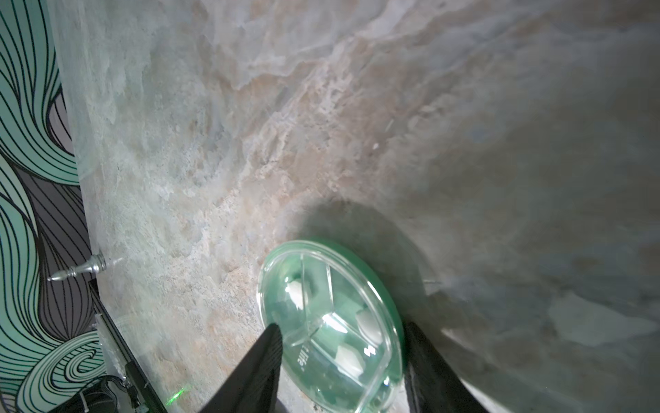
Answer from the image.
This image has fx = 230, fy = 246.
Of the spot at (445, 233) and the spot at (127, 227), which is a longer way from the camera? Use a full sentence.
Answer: Of the spot at (445, 233) and the spot at (127, 227), the one sitting further away is the spot at (127, 227).
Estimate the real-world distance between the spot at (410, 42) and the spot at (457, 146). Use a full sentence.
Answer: Going straight from the spot at (410, 42) to the spot at (457, 146) covers 3.6cm.
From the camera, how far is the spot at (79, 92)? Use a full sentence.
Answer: In this image, the depth of the spot at (79, 92) is roughly 28.9cm.
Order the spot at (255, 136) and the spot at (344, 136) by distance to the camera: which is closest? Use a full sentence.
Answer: For the spot at (255, 136) versus the spot at (344, 136), closer to the camera is the spot at (344, 136).
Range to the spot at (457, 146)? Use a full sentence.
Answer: The depth at the spot at (457, 146) is 7.6cm.
